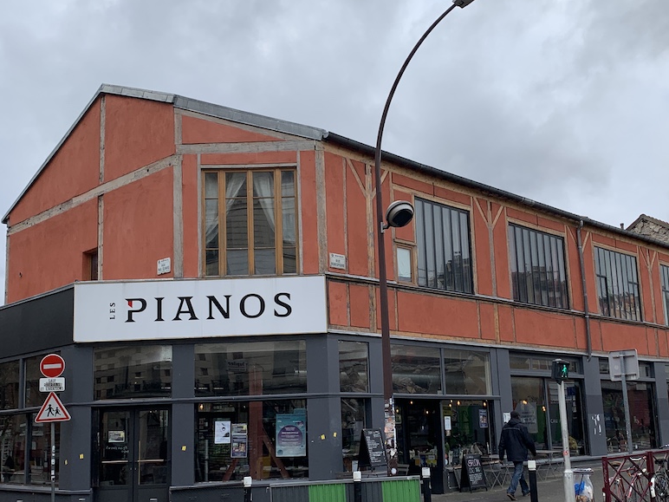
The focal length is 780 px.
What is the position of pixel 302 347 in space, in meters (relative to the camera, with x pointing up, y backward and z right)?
(-1.90, -15.34, -0.62)

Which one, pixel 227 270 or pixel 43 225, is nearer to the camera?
pixel 227 270

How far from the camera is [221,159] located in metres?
16.2

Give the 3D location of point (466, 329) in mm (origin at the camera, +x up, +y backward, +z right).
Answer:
(-1864, -18520, 3160)

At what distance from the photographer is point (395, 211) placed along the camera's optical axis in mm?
12932

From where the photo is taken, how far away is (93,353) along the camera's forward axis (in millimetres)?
15403

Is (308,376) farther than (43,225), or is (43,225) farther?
(43,225)

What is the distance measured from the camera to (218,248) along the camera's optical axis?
15894 millimetres

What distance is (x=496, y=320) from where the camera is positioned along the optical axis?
63.8 ft

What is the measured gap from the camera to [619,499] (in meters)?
11.5

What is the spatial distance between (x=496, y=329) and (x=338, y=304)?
17.9 ft

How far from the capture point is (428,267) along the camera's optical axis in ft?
59.4

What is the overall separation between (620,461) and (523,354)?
863 cm

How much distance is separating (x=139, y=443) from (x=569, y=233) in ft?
46.2

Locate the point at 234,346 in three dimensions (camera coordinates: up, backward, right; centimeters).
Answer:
(-187, -1529, -196)

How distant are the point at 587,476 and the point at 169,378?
804 cm

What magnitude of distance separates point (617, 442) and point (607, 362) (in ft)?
7.90

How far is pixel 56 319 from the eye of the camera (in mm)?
15908

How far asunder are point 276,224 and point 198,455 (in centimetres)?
483

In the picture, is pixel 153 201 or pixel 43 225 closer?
pixel 153 201

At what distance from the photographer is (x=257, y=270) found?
15.8 m
